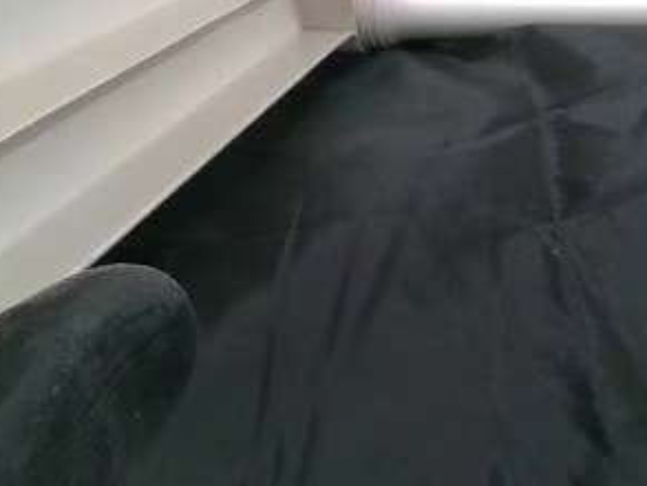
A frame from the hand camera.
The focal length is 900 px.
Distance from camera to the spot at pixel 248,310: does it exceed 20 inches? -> no
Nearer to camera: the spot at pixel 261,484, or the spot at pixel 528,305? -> the spot at pixel 261,484
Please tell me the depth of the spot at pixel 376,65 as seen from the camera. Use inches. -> 20.5 inches
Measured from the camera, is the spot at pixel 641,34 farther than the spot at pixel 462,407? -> yes
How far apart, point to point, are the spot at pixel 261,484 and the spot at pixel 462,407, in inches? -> 2.0 inches
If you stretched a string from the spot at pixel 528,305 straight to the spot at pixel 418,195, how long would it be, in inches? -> 3.6 inches
